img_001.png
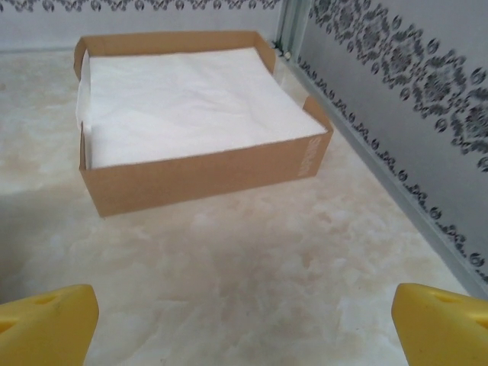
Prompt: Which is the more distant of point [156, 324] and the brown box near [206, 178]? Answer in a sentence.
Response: It would be the brown box near [206, 178].

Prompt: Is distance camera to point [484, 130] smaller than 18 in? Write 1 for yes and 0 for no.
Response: 1

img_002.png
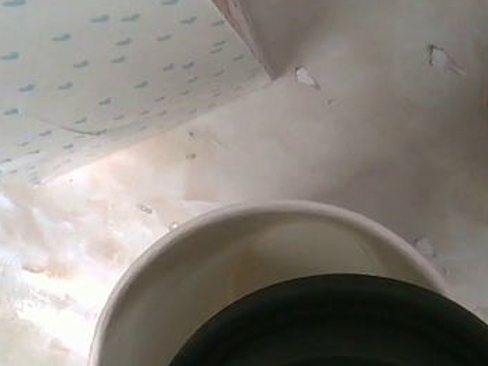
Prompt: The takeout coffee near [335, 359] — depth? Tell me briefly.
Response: About 3.7 in from the camera.

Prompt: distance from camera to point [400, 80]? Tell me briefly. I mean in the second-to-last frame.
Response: Approximately 13.6 in.

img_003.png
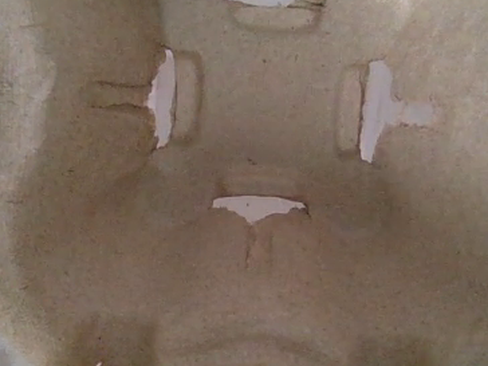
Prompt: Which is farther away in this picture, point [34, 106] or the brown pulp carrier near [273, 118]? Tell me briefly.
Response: the brown pulp carrier near [273, 118]

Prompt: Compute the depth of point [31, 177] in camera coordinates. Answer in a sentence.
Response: I'd estimate 3.3 in.

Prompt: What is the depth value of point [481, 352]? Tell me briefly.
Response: 3.3 in from the camera.

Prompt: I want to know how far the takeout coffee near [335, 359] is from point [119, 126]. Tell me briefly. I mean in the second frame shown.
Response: About 4.4 in, straight-line.

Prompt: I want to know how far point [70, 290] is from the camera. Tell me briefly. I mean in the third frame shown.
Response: Roughly 3.6 in.

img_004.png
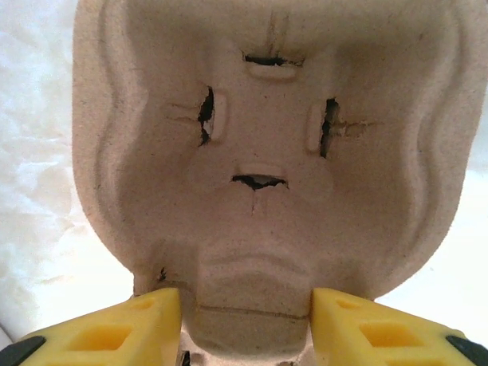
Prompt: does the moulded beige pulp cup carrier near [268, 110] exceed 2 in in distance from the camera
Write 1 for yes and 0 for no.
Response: 1

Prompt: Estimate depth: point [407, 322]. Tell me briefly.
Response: Roughly 2.7 in from the viewpoint.

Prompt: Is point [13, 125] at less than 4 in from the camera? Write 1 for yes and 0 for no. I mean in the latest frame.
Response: 0

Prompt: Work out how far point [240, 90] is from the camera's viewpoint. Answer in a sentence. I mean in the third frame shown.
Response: Point [240, 90] sits about 4.2 in away.

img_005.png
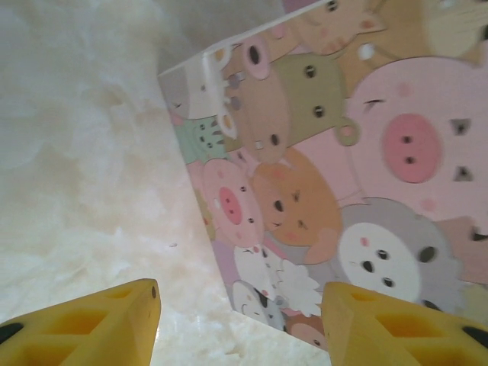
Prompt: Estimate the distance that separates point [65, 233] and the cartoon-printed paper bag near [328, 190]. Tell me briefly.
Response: Close to 5.8 in.

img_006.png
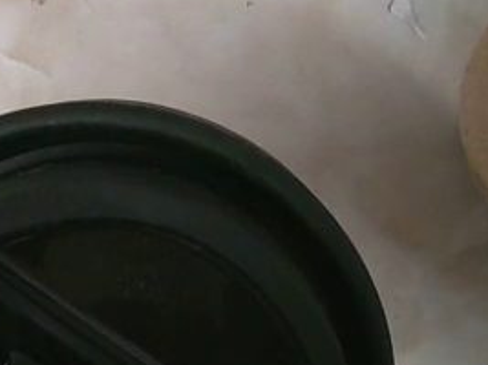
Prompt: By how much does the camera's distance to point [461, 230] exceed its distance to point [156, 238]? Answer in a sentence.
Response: Point [461, 230] is 5.2 in farther back.

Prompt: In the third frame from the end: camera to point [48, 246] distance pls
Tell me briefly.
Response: Depth: 6.8 in.

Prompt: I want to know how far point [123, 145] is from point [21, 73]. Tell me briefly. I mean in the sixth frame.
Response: Around 4.6 in, point to point.

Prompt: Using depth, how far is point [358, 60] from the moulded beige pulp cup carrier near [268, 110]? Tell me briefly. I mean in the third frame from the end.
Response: Around 1.4 in, point to point.

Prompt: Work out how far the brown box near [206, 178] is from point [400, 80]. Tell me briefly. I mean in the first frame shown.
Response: Just about 10.2 in.

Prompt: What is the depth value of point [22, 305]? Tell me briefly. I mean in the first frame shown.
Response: 3.0 in.

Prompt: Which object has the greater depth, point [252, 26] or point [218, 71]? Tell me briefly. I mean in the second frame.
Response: Looks like point [252, 26].

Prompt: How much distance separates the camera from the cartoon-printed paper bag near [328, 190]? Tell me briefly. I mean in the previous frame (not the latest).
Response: Looks like 5.8 in.

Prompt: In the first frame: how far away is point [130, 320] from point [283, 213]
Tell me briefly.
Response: 5.8 in or so.

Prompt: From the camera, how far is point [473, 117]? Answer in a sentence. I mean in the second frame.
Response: It's 8.3 in away.

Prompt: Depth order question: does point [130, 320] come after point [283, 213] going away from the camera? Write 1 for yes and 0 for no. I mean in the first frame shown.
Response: 0

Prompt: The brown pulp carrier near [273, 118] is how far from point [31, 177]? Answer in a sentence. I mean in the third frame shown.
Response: They're about 1.9 in apart.

